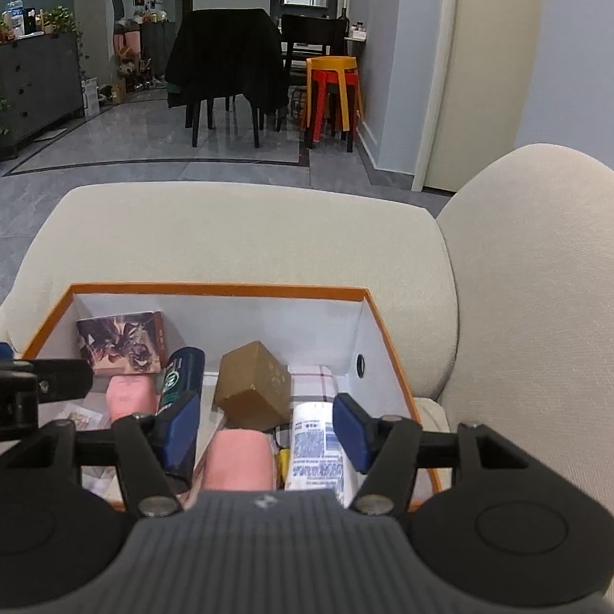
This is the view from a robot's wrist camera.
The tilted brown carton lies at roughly 28.4 cm from the camera.
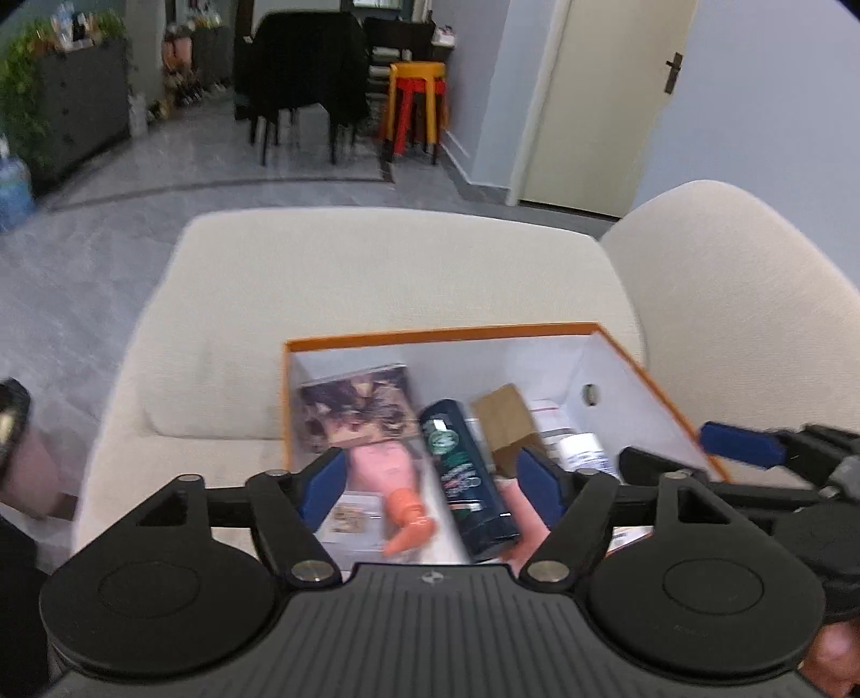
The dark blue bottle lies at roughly 26.8 cm from the camera.
